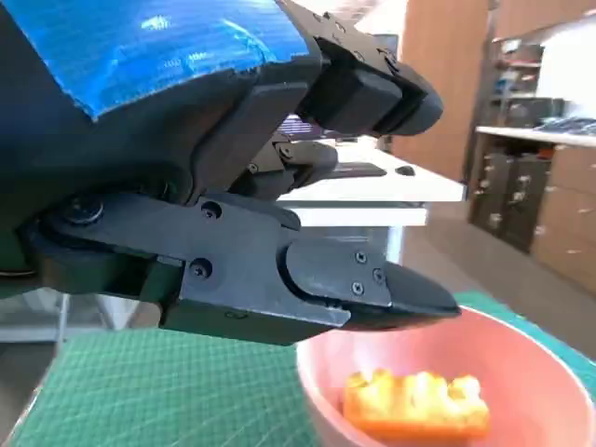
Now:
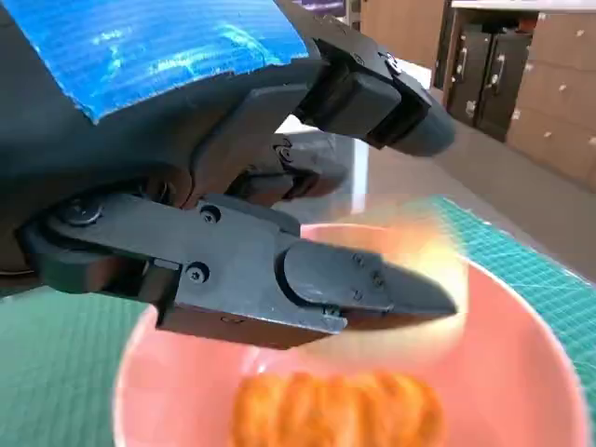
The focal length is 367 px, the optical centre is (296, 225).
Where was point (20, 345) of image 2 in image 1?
[158, 360]
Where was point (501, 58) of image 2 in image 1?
[522, 178]
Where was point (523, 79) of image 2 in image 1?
[544, 199]
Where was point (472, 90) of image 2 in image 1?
[496, 204]
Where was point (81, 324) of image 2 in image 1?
[201, 352]
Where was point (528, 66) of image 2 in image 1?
[548, 188]
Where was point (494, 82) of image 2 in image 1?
[516, 199]
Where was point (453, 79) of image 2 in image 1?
[478, 192]
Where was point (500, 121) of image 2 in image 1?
[523, 234]
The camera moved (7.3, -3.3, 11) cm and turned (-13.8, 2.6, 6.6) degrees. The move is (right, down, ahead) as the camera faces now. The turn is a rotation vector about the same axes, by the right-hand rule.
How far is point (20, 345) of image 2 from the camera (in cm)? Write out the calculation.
Match in image 1: (158, 360)
Lens distortion: small
With the camera's turn undone = (158, 360) rotated by (13.8, -2.6, -6.6) degrees = (159, 283)
Disparity in x = 159 - 20 = 139 px
Pixels from centre = 159 - 296 = -137 px
Depth = (focal length * move right - pixels from centre * move ahead) / disparity = (367 * 7.3 - (-137) * 11) / 139 = (2679.1 - (-1507)) / 139 = 4186.1 / 139 = 30.1 cm
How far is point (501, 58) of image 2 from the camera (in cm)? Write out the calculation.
Match in image 1: (522, 178)
Lens distortion: small
With the camera's turn undone = (522, 178) rotated by (13.8, -2.6, -6.6) degrees = (502, 59)
Disparity in x = 502 - 501 = 1 px, too small to triangulate
Depth by eye ≈ 195.3 cm
